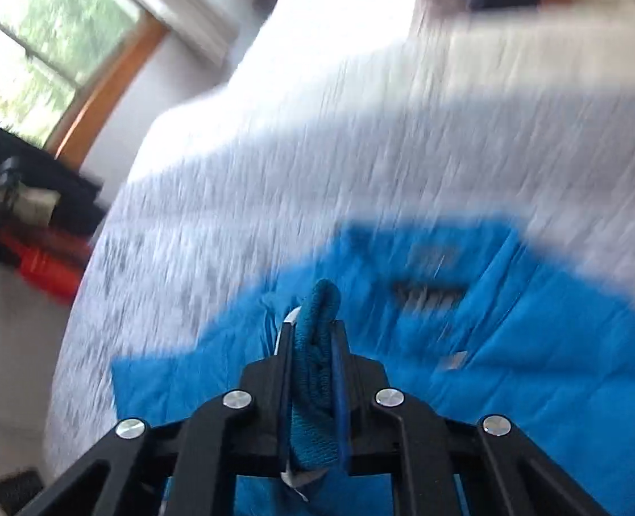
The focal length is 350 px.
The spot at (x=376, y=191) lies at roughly 37 cm from the camera.
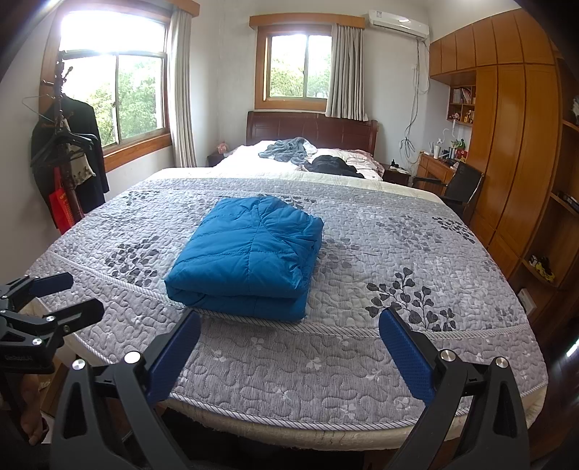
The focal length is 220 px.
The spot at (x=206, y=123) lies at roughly 257 cm from the camera.
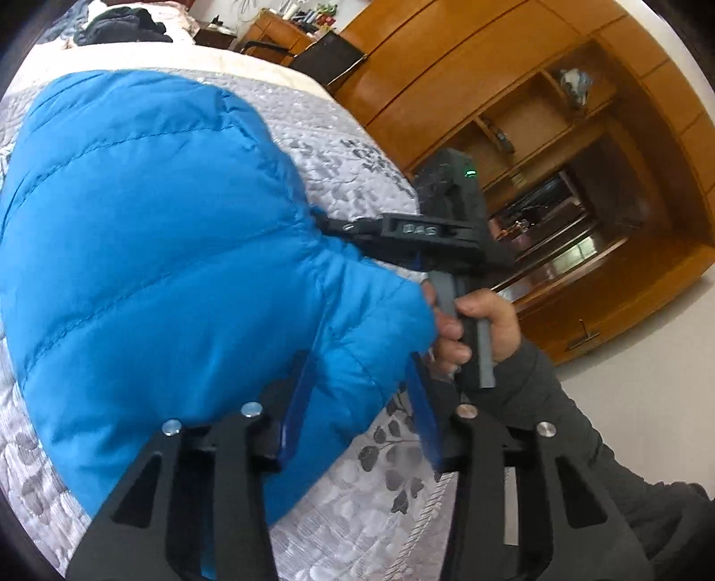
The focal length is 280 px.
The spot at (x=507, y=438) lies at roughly 6 cm from the camera.
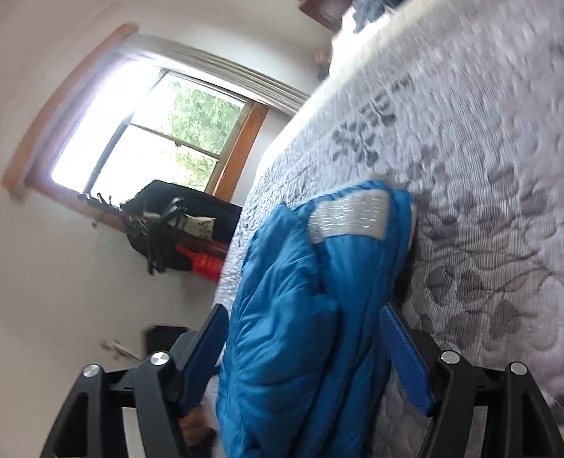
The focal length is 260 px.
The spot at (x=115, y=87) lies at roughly 163 cm from the camera.
